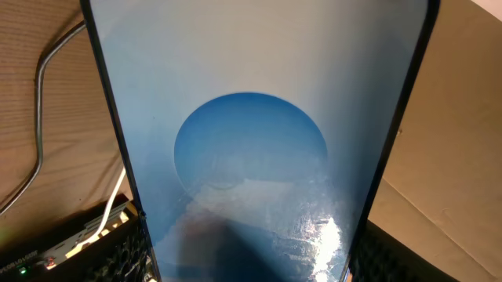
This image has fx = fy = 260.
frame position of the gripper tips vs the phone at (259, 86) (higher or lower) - Lower.
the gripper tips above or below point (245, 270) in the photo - Above.
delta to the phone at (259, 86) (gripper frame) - 0.3 centimetres to the right, then 5.6 centimetres up, then 0.7 centimetres back.
